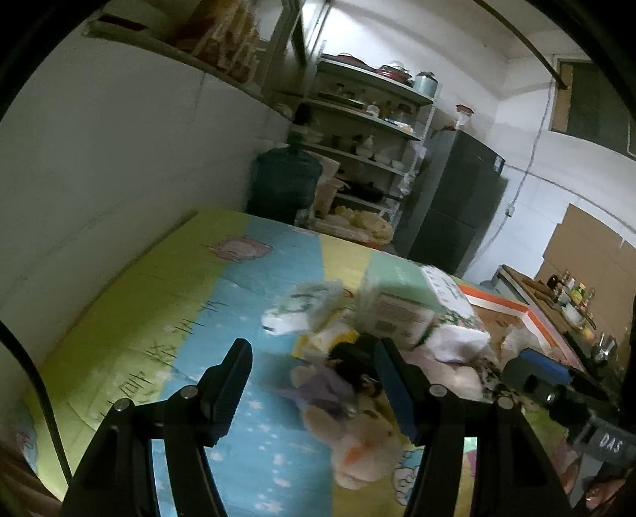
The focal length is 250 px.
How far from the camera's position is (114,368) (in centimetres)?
12.9

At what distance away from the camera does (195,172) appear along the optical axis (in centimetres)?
38.7

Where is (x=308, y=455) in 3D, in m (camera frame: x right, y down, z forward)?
(-0.006, 0.132, 0.127)

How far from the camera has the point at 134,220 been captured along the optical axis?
0.785 feet

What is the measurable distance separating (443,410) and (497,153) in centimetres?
276.0

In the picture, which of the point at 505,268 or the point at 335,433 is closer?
the point at 335,433

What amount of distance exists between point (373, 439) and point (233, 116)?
61.6 centimetres

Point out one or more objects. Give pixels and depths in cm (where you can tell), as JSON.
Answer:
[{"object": "clear-wrapped white packet", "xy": [296, 309]}, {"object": "bed", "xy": [130, 319], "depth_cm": 17.6}, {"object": "plush doll", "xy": [342, 403], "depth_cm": 14.0}, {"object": "mint green box", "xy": [398, 295], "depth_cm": 21.3}]

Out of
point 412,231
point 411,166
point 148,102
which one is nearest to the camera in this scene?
point 148,102

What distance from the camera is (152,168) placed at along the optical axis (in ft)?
0.820

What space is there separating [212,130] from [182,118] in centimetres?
13.0

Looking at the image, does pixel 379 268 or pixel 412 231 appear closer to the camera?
pixel 379 268

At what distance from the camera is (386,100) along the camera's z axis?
6.087 ft

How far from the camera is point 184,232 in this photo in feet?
1.121

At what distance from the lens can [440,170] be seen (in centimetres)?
169.8

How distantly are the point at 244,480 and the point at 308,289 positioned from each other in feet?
0.589

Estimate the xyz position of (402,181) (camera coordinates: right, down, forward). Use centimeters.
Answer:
(68.6, -63.7, 185.3)

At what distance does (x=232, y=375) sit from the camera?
0.273 ft
